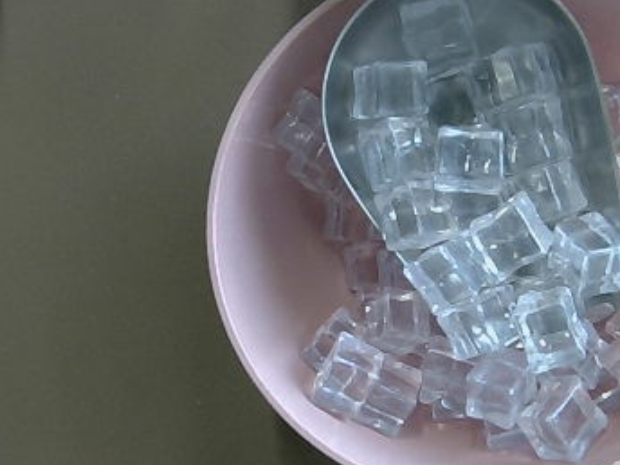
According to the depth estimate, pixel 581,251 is 29.4 centimeters from the camera.
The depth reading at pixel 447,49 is 31.1 centimeters.
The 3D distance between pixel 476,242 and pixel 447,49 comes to 7.2 centimeters.
